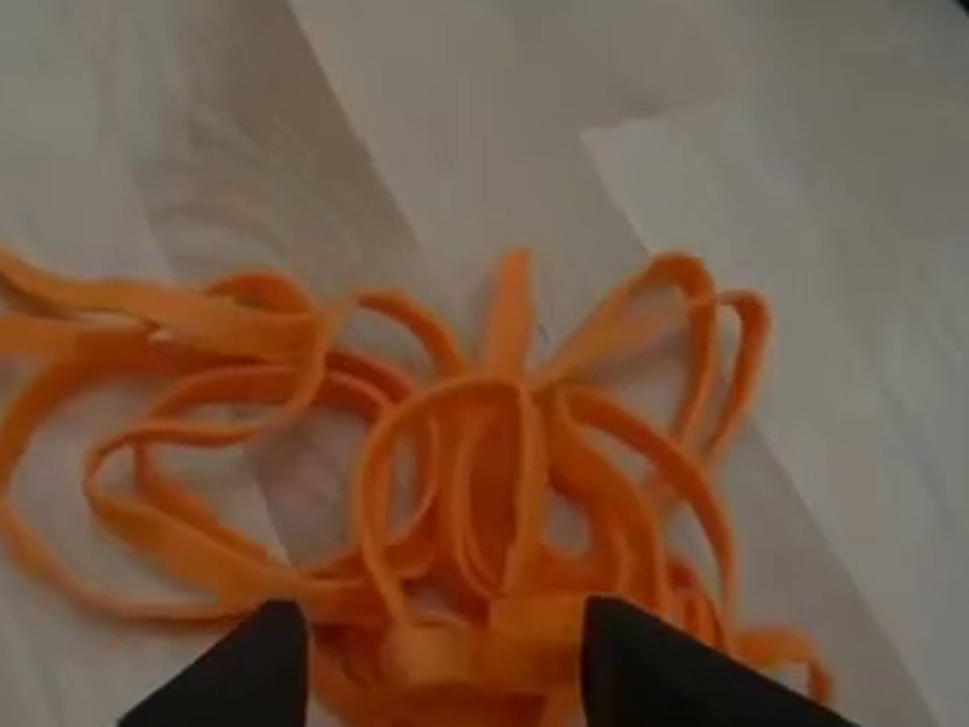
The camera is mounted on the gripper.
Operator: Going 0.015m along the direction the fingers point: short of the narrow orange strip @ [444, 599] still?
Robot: Yes
